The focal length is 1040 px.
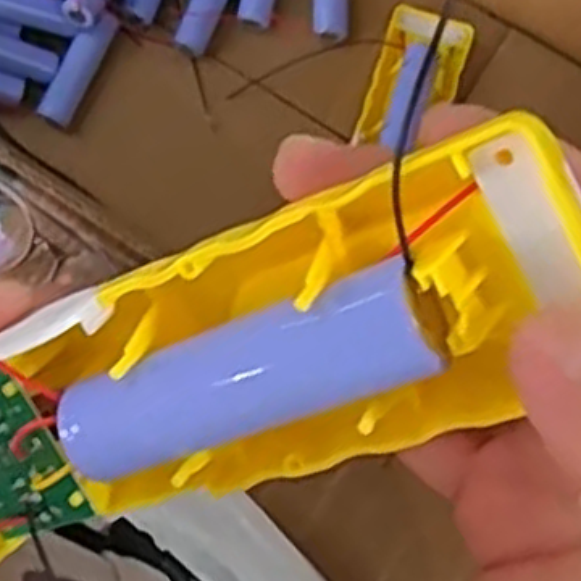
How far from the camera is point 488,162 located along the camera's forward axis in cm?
15.0

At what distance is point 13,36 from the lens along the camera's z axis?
0.528 metres

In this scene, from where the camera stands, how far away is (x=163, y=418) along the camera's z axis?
17.1cm

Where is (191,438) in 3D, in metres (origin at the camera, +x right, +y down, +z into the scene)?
(-0.016, 0.024, 0.172)

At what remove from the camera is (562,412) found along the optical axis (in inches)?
5.41

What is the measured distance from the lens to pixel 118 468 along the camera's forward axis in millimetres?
178

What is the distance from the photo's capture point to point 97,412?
175mm

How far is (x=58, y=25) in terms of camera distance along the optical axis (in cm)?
53.0

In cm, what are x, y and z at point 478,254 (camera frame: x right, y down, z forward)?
(2.8, -0.6, 15.9)

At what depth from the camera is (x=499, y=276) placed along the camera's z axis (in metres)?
0.159

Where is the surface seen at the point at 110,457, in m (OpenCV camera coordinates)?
(-0.031, 0.028, 0.177)

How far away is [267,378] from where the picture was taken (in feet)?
0.535
